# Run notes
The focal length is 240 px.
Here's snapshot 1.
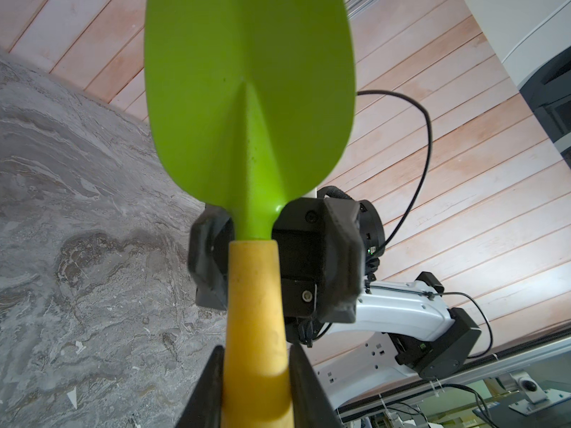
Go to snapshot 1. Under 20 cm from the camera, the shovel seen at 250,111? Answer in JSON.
{"answer": true}
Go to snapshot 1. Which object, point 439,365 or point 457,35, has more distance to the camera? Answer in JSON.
{"answer": "point 457,35"}
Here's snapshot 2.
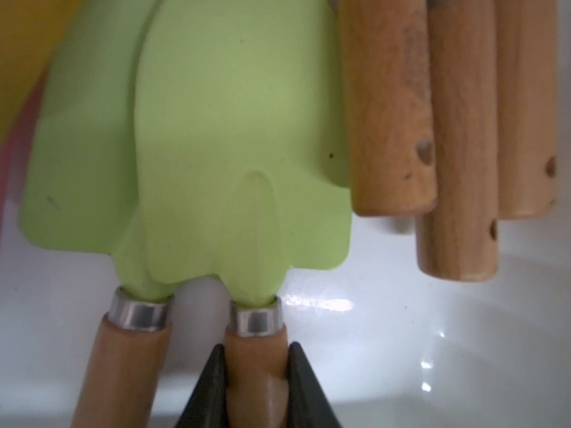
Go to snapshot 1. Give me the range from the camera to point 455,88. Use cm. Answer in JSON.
{"answer_cm": 71.9}
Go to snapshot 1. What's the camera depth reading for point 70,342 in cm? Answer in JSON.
{"answer_cm": 25.1}
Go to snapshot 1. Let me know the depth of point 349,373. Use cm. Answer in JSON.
{"answer_cm": 42.7}
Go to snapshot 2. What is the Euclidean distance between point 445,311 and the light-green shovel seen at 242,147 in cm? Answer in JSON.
{"answer_cm": 11.5}
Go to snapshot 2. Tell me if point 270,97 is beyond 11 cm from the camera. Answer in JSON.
{"answer": false}
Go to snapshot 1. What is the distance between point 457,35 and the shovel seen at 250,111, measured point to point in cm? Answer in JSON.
{"answer_cm": 88.5}
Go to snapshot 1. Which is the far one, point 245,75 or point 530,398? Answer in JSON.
{"answer": "point 530,398"}
